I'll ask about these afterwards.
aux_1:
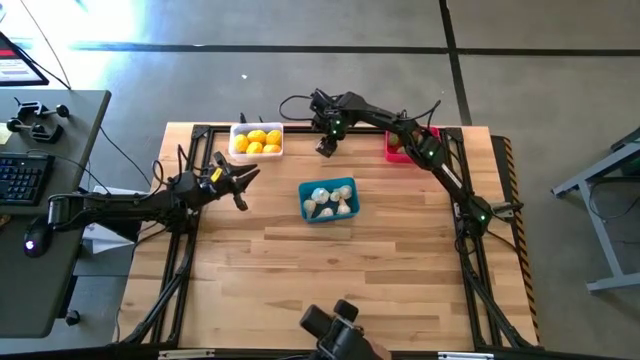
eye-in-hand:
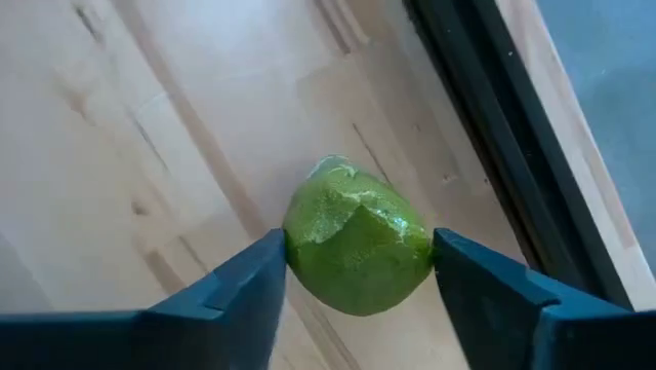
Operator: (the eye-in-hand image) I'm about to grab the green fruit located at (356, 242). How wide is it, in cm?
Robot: about 4.7 cm
